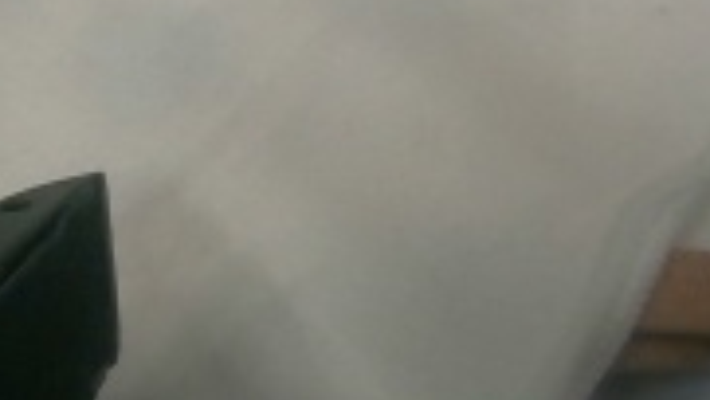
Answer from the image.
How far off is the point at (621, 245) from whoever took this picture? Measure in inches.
4.1 inches
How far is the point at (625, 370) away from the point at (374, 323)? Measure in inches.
1.4 inches
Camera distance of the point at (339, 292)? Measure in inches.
4.1 inches
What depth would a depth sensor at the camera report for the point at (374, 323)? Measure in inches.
4.0 inches
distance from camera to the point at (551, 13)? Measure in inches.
4.8 inches
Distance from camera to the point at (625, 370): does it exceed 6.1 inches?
no
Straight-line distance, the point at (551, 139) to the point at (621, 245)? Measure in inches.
0.7 inches
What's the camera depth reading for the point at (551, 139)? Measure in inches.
4.4 inches
